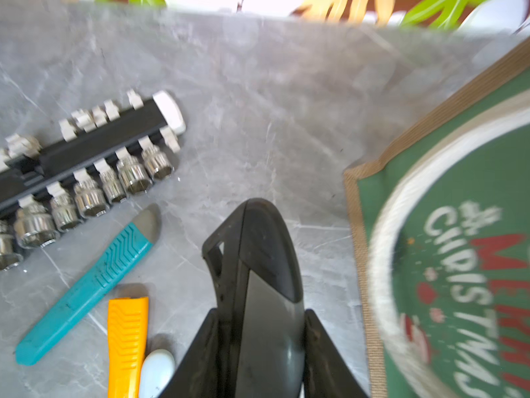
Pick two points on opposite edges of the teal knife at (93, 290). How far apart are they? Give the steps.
Actual span: about 2.7 cm
Opposite edges: (80, 278), (101, 298)
Apparent span = sqrt((101 - 80)^2 + (298 - 278)^2) = 29 px
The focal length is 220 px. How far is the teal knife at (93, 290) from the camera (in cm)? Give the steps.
Depth = focal length * actual span / apparent span = 220 * 2.7 / 29 = 20.5 cm
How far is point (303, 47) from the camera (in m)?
0.33
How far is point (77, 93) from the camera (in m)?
0.28
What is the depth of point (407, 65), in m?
0.34
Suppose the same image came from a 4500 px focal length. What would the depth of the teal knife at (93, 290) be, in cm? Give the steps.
Depth = focal length * actual span / apparent span = 4500 * 2.7 / 29 = 419.0 cm
